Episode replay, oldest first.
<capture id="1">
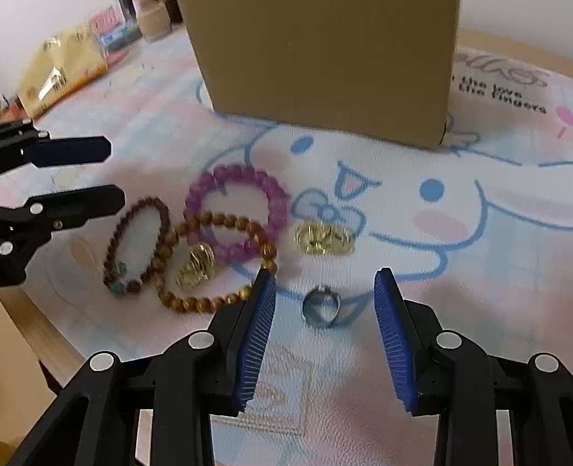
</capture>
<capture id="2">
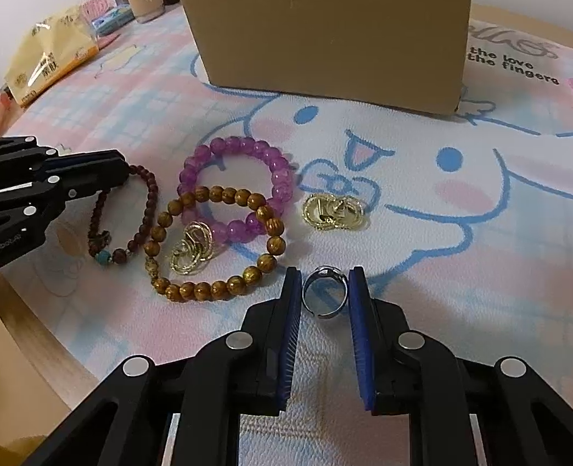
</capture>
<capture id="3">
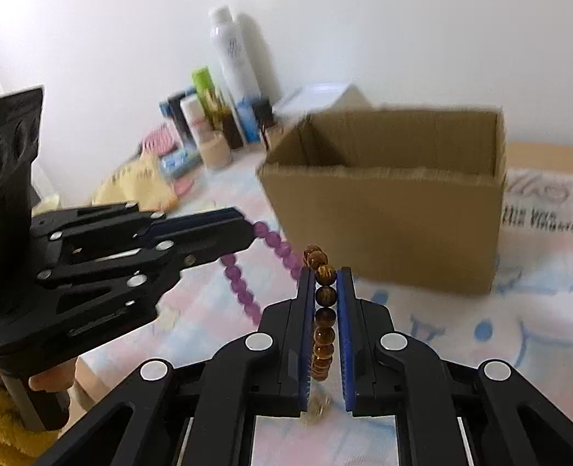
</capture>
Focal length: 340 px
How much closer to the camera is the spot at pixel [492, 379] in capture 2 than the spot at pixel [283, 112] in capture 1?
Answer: 0.159 m
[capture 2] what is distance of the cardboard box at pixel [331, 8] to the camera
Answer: 0.144 m
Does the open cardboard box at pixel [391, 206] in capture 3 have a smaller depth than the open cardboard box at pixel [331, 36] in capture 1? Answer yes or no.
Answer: no
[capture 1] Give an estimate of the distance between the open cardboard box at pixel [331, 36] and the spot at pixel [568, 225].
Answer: 0.179 m
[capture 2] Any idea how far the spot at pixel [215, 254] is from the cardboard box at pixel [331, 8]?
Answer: 0.135 m
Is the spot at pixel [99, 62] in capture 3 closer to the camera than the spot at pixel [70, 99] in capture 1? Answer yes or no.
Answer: no
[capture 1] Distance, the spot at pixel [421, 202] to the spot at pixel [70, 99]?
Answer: 0.423 m
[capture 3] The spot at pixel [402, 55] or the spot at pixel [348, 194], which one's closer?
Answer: the spot at pixel [348, 194]
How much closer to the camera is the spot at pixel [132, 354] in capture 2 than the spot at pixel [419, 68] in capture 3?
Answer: 0.255 m
